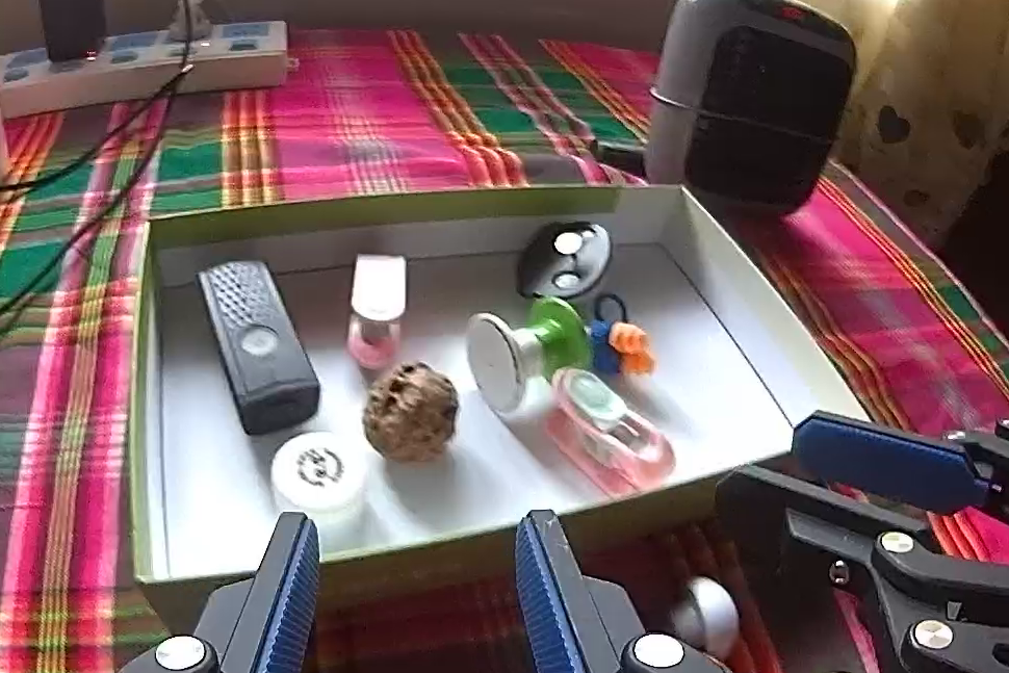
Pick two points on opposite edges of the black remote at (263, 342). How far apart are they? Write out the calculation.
True size ~ 2.5 cm
Opposite edges: (220, 356), (294, 333)
Size in the image = sqrt((294 - 220)**2 + (356 - 333)**2) = 77 px
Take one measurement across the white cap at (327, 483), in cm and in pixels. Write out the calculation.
True size ~ 3.0 cm
Opposite edges: (280, 445), (361, 511)
Size in the image = sqrt((361 - 280)**2 + (511 - 445)**2) = 104 px
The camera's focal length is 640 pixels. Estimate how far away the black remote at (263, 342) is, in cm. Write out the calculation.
Distance = focal length * true size / size in the image = 640 * 2.5 / 77 = 20.8 cm
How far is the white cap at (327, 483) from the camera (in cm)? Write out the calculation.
Distance = focal length * true size / size in the image = 640 * 3.0 / 104 = 18.5 cm
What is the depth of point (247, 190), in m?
0.30
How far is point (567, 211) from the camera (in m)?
0.27
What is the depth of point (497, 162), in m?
0.34
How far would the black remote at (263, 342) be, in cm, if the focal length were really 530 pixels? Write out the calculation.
Distance = focal length * true size / size in the image = 530 * 2.5 / 77 = 17.2 cm
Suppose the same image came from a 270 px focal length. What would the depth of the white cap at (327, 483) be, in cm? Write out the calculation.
Distance = focal length * true size / size in the image = 270 * 3.0 / 104 = 7.8 cm
